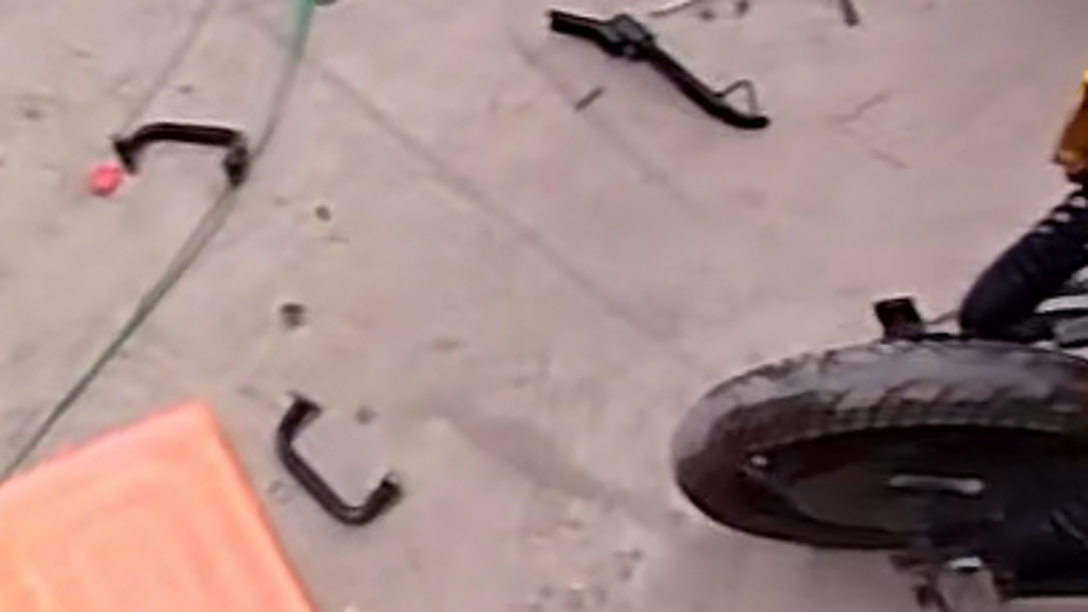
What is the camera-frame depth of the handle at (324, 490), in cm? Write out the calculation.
Opposite edges: (279, 416), (385, 515)
Real size parallel to the image plane ≈ 13.9 cm
Size in pixels = √((385 − 279)² + (515 − 416)²) = 145 px
Focal length ≈ 1590 px
Distance from the camera = focal length × real size ÷ size in pixels = 1590 × 13.9 ÷ 145 = 152.4 cm
